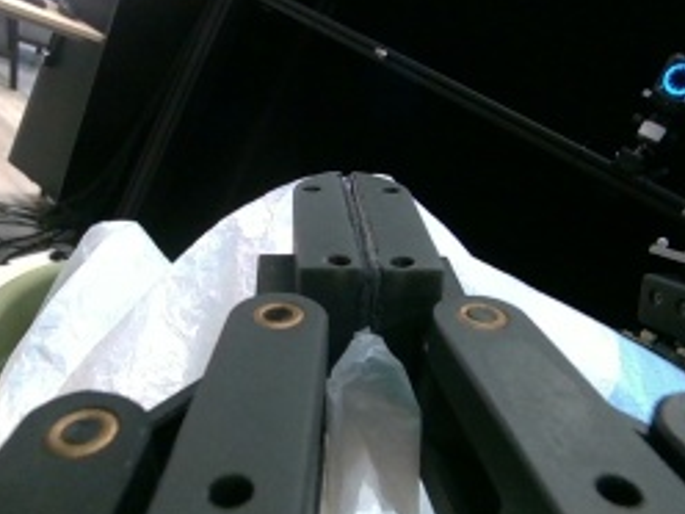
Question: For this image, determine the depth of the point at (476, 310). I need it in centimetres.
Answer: 8.1 cm.

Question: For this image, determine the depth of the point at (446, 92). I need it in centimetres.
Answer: 122.4 cm.

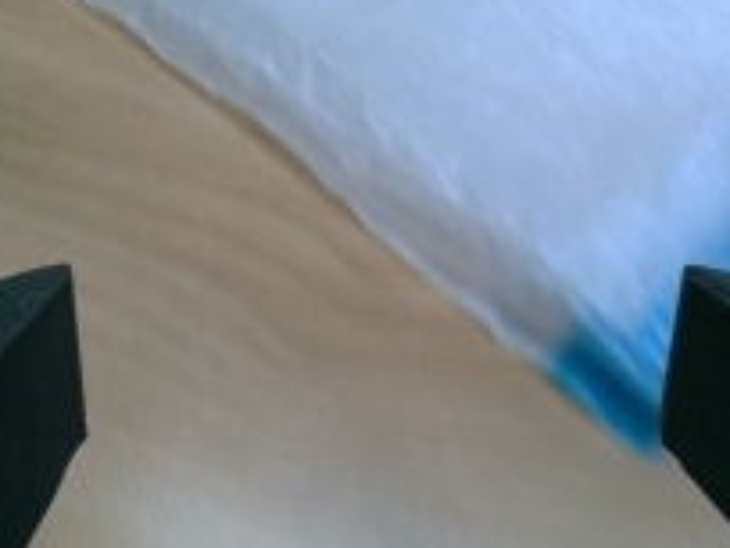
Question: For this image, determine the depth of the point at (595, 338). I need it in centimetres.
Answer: 15.6 cm.

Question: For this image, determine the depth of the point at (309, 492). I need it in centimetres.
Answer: 13.9 cm.

